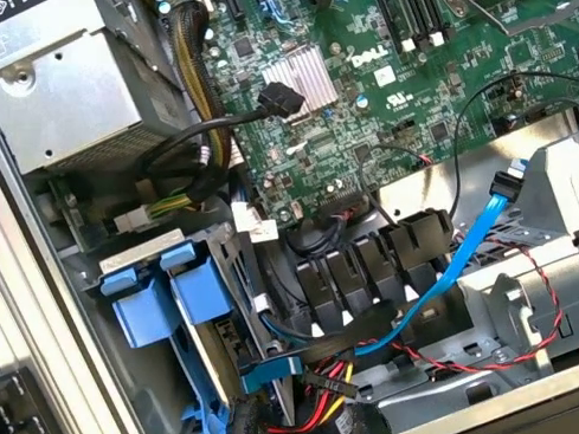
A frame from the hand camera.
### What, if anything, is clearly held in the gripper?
Nothing clearly held

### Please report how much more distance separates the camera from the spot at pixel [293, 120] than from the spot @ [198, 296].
About 12.7 cm

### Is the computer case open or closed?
Open, with its insides exposed

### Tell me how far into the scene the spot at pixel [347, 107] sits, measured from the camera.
About 35.6 cm

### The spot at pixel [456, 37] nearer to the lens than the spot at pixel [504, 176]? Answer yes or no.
No

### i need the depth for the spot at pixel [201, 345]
About 23.4 cm

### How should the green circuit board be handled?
By its edges, avoiding static

